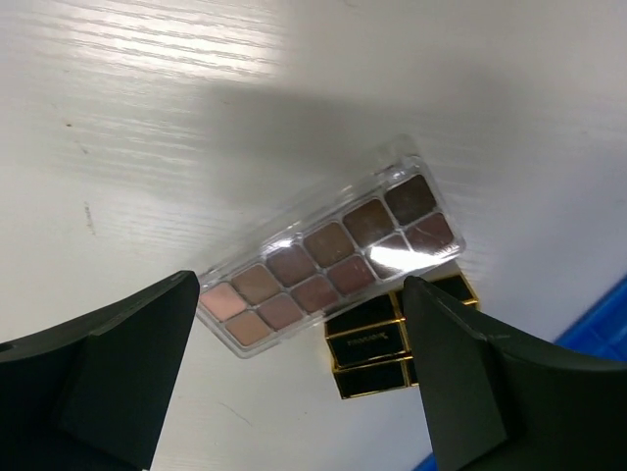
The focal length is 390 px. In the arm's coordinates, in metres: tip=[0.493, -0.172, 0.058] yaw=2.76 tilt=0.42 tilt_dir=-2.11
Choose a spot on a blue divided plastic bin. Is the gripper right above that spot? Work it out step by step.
Blue divided plastic bin: at (600, 334)
Going straight down, the gripper lands at: (296, 240)
Offset right in the image ≈ 0.156 m
Offset up in the image ≈ -0.051 m
Image right, in the arm's axes = (cos(yaw), sin(yaw)) = (cos(2.76), sin(2.76)) = (-0.928, 0.372)
Image up, in the arm's axes = (-sin(yaw), cos(yaw)) = (-0.372, -0.928)
Move = offset right × image right + offset up × image up = 0.156 × (-0.928, 0.372) + (-0.051) × (-0.372, -0.928) = (-0.126, 0.105) m
Target = tip + move = (0.493, -0.172) + (-0.126, 0.105) = (0.367, -0.067) m
Length of the move = √((-0.126)² + 0.105²) = 0.164 m
Lined up (within 0.02 m)? 0.164 ≥ 0.02, so no
